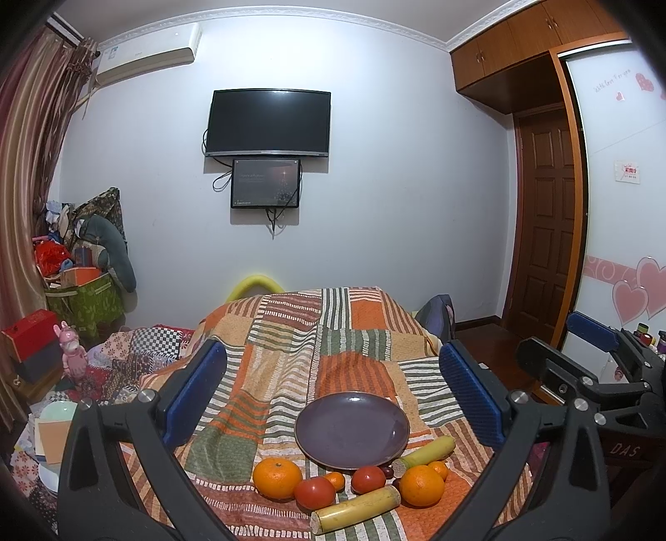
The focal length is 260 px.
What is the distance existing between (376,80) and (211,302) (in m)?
1.86

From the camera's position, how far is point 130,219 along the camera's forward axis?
1.23 meters

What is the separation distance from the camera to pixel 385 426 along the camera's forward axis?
38.1cm

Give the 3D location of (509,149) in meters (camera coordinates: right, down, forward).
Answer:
(1.623, -1.096, 1.763)

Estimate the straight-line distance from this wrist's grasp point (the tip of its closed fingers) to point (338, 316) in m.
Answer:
0.69

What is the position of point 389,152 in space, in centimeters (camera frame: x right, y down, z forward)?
(36.6, -76.5, 154.3)

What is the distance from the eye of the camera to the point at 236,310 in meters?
0.73

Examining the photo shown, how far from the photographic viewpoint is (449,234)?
178.4cm

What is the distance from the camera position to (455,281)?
1896 millimetres

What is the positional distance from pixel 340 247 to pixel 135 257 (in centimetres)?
136.1

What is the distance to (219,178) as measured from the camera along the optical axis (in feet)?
4.40

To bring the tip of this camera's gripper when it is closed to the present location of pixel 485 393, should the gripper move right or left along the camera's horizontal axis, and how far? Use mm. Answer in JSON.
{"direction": "right", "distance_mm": 55}

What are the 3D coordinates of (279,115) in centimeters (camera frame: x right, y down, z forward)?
(-31.9, -89.1, 127.4)

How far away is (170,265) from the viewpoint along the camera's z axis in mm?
1366

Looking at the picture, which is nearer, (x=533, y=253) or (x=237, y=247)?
(x=237, y=247)

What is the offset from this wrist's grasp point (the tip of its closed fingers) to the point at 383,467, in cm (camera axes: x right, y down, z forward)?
(7.2, 25.6, 15.5)

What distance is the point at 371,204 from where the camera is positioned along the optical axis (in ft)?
5.23

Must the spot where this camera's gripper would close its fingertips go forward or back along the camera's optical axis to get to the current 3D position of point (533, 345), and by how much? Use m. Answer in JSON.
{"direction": "back", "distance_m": 0.030}

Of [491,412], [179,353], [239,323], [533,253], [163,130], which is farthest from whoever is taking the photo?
[533,253]

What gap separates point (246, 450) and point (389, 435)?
0.774 ft

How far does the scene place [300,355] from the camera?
0.59 m

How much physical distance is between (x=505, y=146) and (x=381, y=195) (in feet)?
4.67

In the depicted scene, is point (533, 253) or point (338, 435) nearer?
point (338, 435)

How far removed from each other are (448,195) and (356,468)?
1843 mm

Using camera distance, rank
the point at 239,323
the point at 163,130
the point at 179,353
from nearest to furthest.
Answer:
1. the point at 239,323
2. the point at 179,353
3. the point at 163,130

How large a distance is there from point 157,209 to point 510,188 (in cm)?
278.4

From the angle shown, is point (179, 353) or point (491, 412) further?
point (179, 353)
